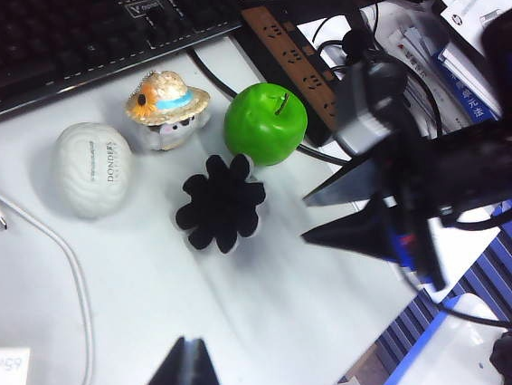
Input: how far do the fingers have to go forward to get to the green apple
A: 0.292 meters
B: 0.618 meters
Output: A
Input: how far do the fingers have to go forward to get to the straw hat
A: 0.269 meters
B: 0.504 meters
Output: A
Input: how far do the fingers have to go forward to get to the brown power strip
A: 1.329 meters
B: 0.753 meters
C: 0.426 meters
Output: C
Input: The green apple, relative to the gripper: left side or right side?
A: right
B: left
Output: A
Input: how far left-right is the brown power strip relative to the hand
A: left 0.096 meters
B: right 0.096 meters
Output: B
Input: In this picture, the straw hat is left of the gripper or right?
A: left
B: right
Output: A
